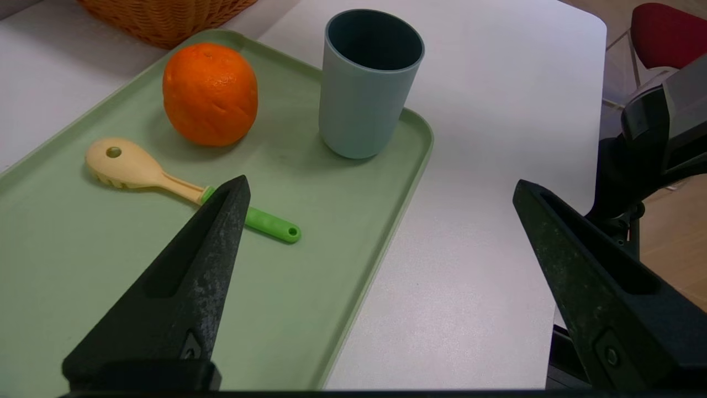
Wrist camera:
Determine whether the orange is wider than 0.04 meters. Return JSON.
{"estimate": true}
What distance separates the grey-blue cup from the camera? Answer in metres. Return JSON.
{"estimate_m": 0.290}
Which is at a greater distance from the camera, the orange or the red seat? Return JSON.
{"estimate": "red seat"}
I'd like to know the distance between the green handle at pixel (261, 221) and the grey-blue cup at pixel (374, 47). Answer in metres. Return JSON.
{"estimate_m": 0.166}
